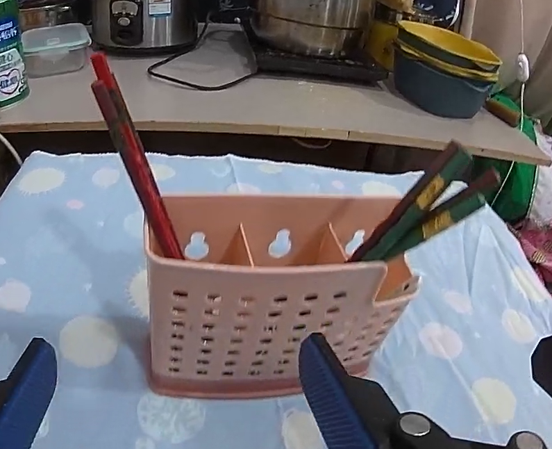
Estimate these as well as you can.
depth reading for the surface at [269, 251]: 0.305 m.
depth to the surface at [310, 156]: 0.721 m.
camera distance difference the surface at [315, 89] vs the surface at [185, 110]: 0.160 m.
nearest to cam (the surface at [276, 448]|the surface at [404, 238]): The surface at [404, 238].
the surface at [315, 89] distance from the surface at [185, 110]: 0.284 m.
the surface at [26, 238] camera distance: 0.389 m.
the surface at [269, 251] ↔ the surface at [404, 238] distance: 0.106 m.
